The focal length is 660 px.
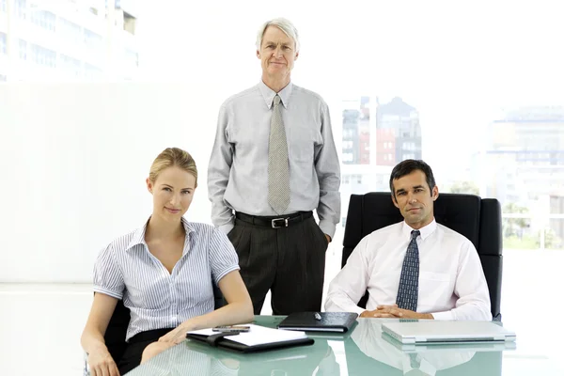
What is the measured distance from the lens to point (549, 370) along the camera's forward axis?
1.45 meters

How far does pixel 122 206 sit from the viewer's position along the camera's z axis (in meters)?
7.20

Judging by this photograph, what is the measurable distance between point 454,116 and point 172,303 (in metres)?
6.60

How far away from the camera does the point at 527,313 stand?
552 cm

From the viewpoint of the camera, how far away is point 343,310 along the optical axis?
239cm

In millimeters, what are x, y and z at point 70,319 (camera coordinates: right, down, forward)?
(-1699, 1051, 5324)

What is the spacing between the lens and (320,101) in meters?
2.98

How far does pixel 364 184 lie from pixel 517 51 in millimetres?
2386

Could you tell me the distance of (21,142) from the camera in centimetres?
727

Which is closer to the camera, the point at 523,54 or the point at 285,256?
the point at 285,256

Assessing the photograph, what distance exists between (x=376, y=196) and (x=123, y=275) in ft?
3.67

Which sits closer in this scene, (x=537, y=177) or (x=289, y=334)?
(x=289, y=334)

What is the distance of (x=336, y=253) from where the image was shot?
24.7 feet

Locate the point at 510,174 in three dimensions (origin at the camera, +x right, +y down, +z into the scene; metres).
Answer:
(2.91, -0.17, 8.46)

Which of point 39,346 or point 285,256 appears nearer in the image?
point 285,256

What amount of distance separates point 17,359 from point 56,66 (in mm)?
4450

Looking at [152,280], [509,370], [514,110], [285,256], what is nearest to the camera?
[509,370]

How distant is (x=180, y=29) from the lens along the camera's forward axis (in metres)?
7.12

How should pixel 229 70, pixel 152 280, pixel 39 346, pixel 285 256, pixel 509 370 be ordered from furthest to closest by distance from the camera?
pixel 229 70 → pixel 39 346 → pixel 285 256 → pixel 152 280 → pixel 509 370

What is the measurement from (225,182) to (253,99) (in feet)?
1.29

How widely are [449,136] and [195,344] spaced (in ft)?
22.8

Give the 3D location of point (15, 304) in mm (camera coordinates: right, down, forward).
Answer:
(-2416, 1052, 6023)

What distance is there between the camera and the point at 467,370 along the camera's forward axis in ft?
4.62
